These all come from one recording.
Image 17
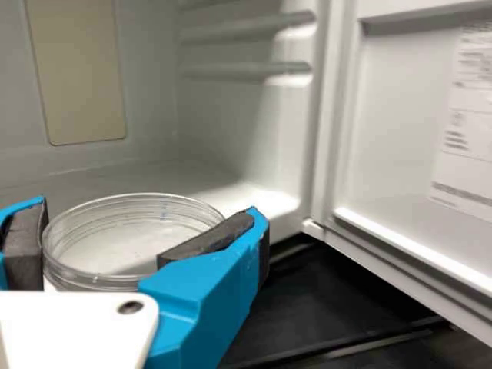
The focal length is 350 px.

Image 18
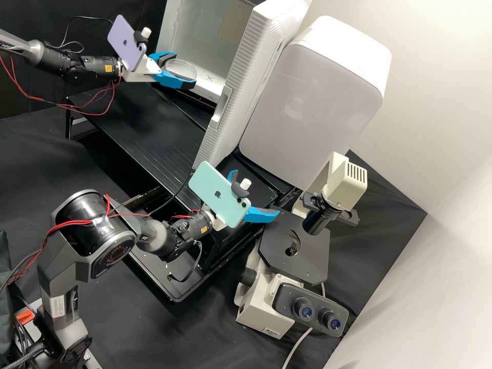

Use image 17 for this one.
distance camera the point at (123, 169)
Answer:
About 20.6 inches.
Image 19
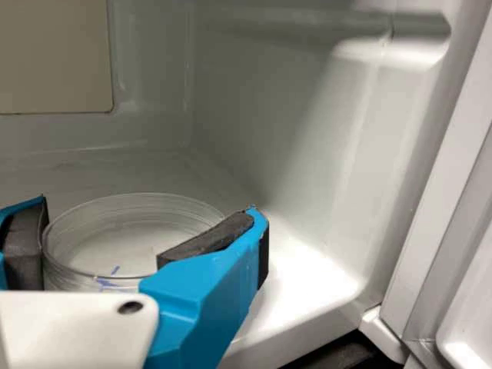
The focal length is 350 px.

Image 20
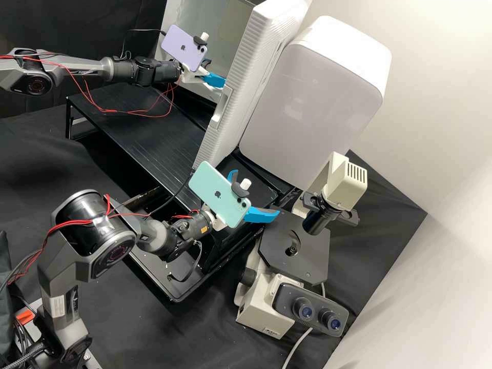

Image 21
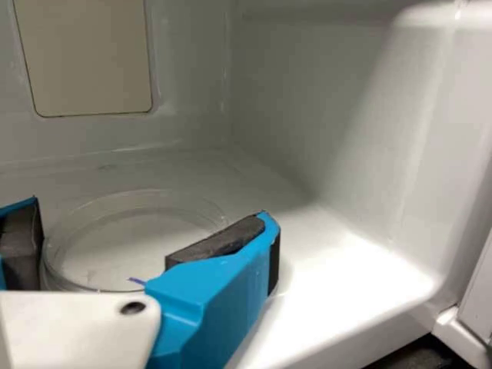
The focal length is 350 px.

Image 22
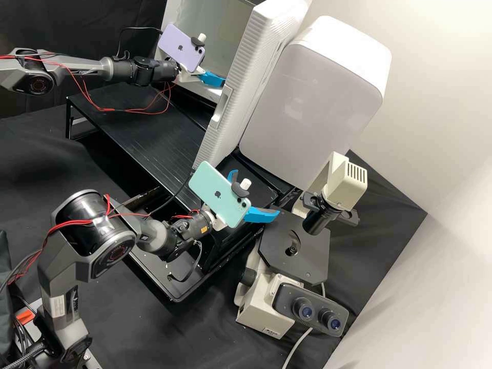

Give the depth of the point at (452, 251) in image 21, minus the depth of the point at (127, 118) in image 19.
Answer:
-7.4 inches.
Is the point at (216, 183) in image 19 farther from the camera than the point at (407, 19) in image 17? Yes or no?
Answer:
Yes.
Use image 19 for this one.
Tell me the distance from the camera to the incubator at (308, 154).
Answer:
About 9.9 inches.
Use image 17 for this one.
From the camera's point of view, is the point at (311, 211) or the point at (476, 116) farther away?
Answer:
The point at (311, 211).
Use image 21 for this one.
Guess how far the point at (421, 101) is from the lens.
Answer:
About 7.3 inches.
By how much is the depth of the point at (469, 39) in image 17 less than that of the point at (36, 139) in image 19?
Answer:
5.3 inches.
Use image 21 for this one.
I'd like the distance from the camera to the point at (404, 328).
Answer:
About 7.4 inches.
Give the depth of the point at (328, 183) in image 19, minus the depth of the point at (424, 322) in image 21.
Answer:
1.6 inches.
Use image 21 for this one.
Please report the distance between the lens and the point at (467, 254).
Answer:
About 7.4 inches.
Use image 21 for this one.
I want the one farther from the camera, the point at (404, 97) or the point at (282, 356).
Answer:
The point at (404, 97).
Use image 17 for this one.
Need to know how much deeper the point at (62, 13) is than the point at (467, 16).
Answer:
About 8.3 inches.
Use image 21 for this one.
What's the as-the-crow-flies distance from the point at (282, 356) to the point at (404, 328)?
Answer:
About 3.2 inches.
